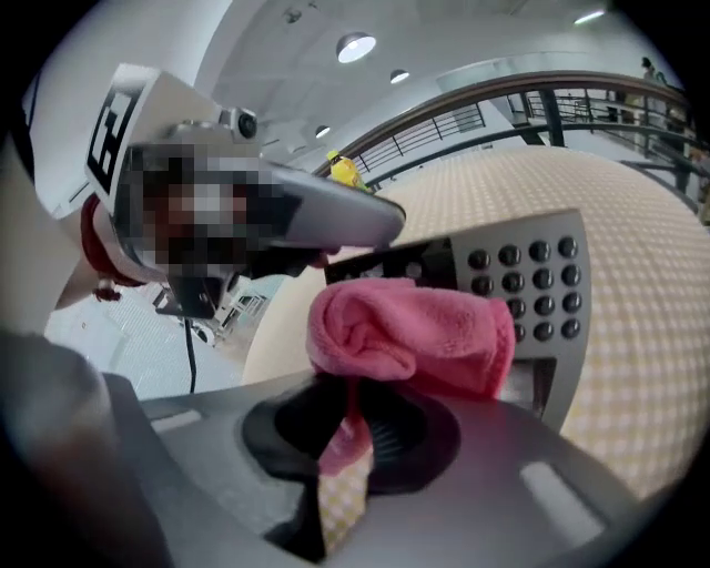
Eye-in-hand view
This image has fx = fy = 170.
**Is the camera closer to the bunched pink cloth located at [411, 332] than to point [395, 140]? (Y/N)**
Y

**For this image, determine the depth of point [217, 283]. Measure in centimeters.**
Point [217, 283] sits about 9.7 cm away.

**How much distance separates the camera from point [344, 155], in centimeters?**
82.9 cm.

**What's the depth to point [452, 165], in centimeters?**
Roughly 44.4 cm from the viewpoint.

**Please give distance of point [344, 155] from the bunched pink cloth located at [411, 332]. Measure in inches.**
I get 41.7 in.

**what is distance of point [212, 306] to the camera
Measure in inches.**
Roughly 4.1 in from the viewpoint.

